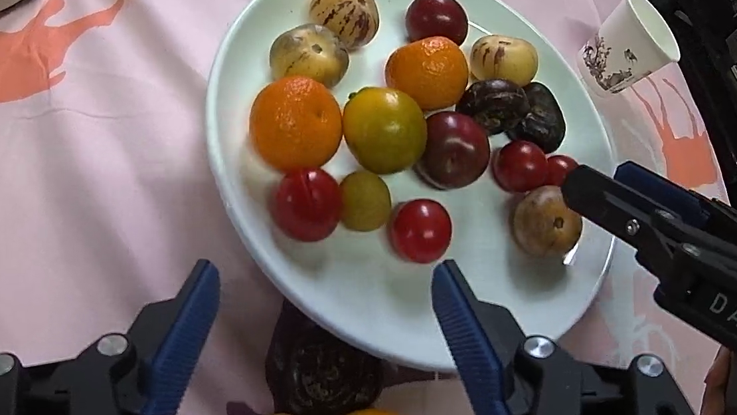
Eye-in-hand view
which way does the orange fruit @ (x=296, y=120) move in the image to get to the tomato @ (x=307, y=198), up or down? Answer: Down
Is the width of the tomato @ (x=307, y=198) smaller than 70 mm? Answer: Yes
